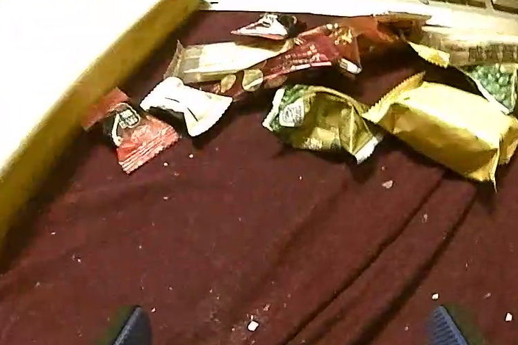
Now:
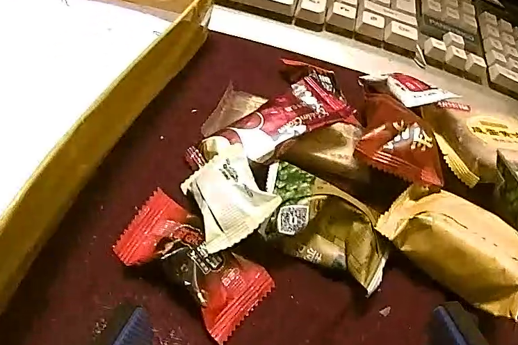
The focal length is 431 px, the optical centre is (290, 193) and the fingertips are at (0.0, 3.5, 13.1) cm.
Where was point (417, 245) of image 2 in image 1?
[403, 127]
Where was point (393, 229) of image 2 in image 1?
[380, 115]
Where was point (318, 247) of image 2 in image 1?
[318, 136]
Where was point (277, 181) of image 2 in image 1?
[279, 92]
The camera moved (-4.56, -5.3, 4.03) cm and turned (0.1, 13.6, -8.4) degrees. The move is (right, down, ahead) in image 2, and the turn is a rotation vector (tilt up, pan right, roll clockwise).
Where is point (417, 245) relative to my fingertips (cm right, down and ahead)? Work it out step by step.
In image 1: (403, 127)
Lens distortion: small
With the camera's turn undone = (403, 127) rotated by (-0.1, -13.6, 8.4) degrees = (307, 139)
Parallax in x = 307 − 417 = -110 px
Pixels from centre = 307 − 290 = 17 px
Depth = (focal length × move right − pixels from centre × move ahead) / parallax = (431 × (-4.56) − 17 × 4.03) / (-110) = (-1965.36 − 68.51) / (-110) = -2033.87 / (-110) = 18.5 cm
Right of the camera ≈ 5.6 cm
Down from the camera ≈ 2.3 cm
From the fingertips = (right, down, depth) − fingertips = (5.6, 2.3, 18.5) − (0.0, 3.5, 13.1) = (5.6, -1.2, 5.4) cm
Is that point where the fingertips would close? no
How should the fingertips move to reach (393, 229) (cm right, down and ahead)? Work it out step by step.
In image 1: (380, 115)
Lens distortion: small
With the camera's turn undone = (380, 115) rotated by (-0.1, -13.6, 8.4) degrees = (287, 124)
Parallax in x = 287 − 393 = -106 px
Pixels from centre = 287 − 290 = -3 px
Depth = (focal length × move right − pixels from centre × move ahead) / parallax = (431 × (-4.56) − (-3) × 4.03) / (-106) = (-1965.36 − (-12.09)) / (-106) = -1953.27 / (-106) = 18.4 cm
Right of the camera = (x − centre x) × depth / focal length = (393 − 290) × 18.4 / 431 = 4.4 cm
Down from the camera = (y − centre y) × depth / focal length = (229 − 193) × 18.4 / 431 = 1.5 cm
From the fingertips = (right, down, depth) − fingertips = (4.4, 1.5, 18.4) − (0.0, 3.5, 13.1) = (4.4, -2.0, 5.3) cm
Is that point where the fingertips would close? no
